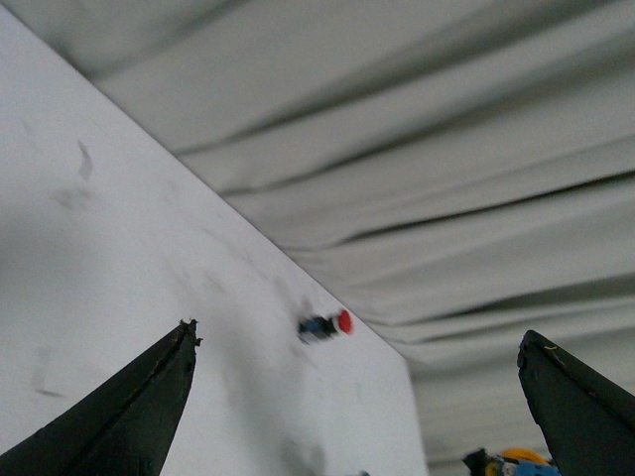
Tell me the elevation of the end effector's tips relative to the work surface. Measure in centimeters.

23.2cm

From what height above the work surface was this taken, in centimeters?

26.7cm

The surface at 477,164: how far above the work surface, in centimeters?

29.4cm

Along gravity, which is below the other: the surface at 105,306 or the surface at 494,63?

the surface at 105,306

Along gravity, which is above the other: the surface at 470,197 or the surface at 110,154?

the surface at 470,197

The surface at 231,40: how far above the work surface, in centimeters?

15.1cm

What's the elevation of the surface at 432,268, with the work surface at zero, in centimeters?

19.5cm

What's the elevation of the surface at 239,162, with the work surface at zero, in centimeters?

6.7cm

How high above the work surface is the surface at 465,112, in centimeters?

29.8cm

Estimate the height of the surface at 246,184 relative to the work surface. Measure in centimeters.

4.9cm

